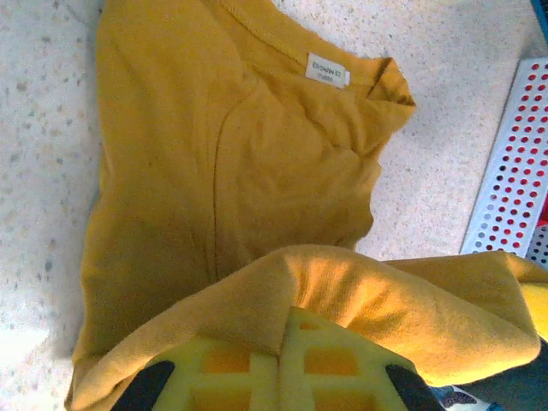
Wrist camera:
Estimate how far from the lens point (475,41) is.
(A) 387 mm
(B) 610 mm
(A)

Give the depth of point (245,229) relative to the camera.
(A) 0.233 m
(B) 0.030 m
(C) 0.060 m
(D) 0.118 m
(A)

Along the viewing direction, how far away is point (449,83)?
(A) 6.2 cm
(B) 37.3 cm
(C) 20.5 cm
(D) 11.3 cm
(B)

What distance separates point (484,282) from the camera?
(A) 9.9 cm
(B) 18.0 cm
(B)

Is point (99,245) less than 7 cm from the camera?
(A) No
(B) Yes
(A)

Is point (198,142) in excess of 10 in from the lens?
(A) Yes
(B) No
(B)

